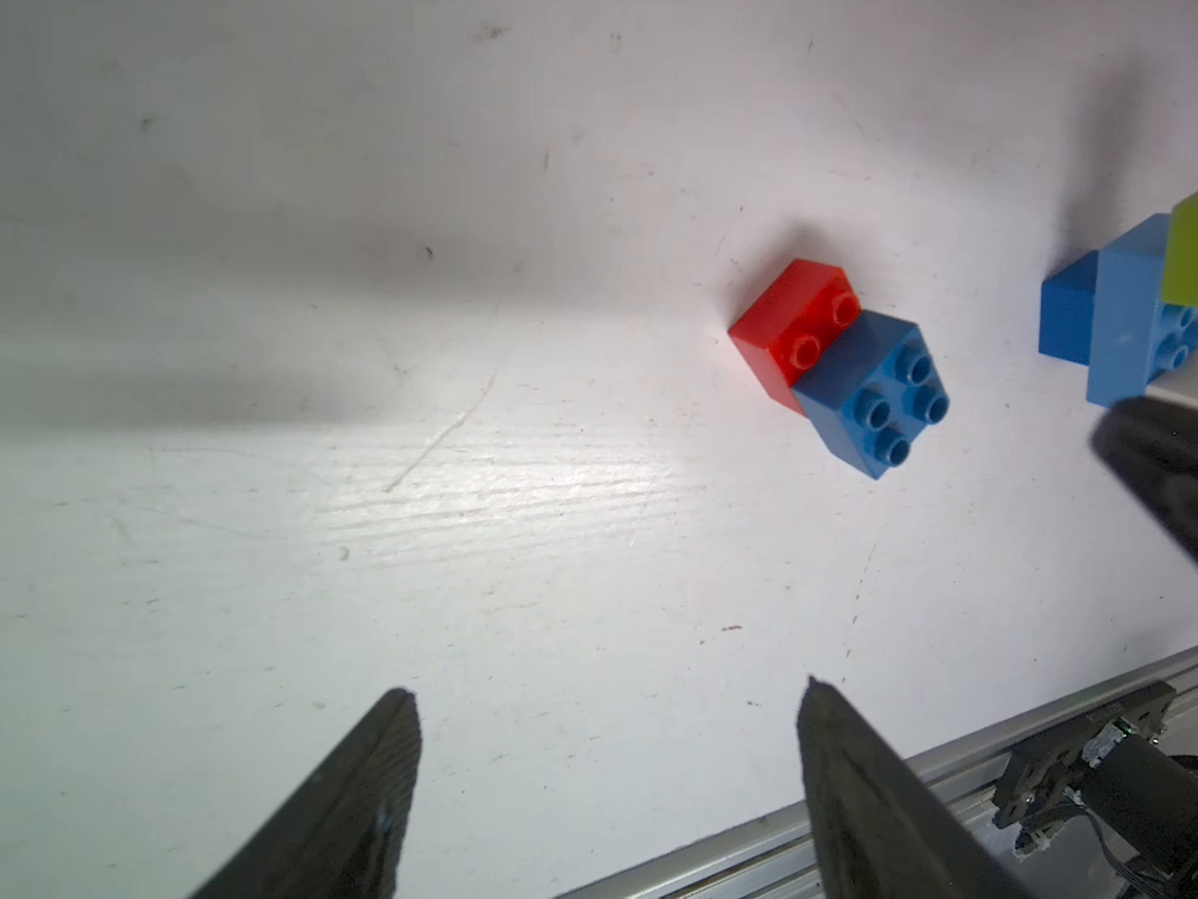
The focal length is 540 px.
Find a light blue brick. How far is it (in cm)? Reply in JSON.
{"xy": [1148, 334], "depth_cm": 18.8}
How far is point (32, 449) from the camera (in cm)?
11.0
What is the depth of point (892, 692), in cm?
27.7
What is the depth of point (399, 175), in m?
0.12
